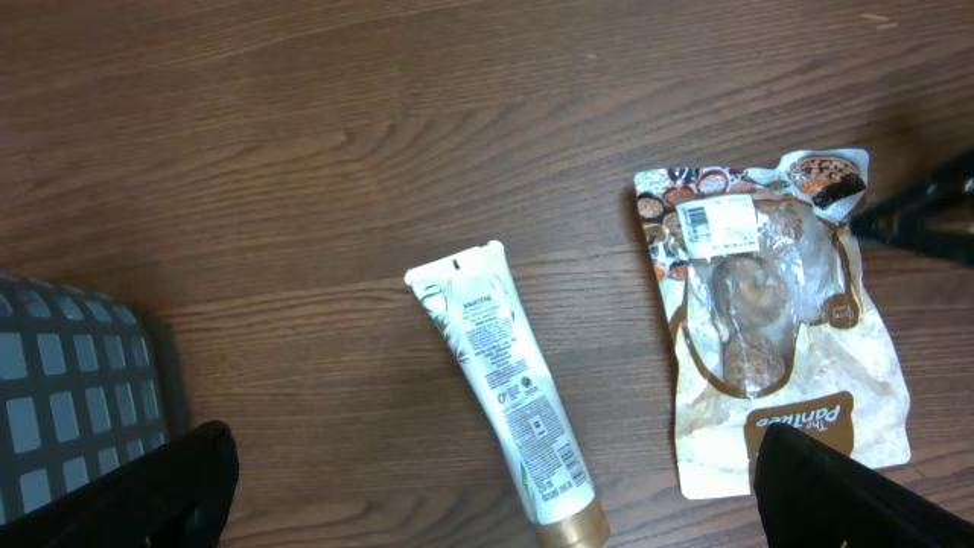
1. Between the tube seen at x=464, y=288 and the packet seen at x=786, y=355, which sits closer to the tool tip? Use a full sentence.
Between the packet seen at x=786, y=355 and the tube seen at x=464, y=288, the end-of-arm tool is nearest to the tube.
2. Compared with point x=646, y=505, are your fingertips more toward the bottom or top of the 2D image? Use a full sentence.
The fingertips are nearer the top of the 2D image than point x=646, y=505.
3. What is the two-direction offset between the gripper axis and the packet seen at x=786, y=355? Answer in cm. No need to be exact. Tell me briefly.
Go 20 cm to the right and 12 cm down.
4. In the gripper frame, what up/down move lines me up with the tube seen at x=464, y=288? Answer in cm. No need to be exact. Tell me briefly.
You'd move 9 cm down.
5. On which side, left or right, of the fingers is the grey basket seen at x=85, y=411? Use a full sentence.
From the hand's current position, the grey basket seen at x=85, y=411 is to the left.
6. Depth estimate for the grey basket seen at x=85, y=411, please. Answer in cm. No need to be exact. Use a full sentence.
From the lens, the grey basket seen at x=85, y=411 is about 28 cm away.
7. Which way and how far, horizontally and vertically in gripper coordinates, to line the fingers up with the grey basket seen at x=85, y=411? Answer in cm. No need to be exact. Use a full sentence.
Move the gripper 23 cm to the left and 12 cm down.
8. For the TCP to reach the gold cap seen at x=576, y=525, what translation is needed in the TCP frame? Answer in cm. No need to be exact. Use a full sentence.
Using the gripper's own axes, the move from the fingertips to the gold cap seen at x=576, y=525 is 5 cm to the right, 21 cm down and 14 cm forward.
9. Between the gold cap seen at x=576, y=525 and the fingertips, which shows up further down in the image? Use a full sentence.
The gold cap seen at x=576, y=525 is further down in the image.
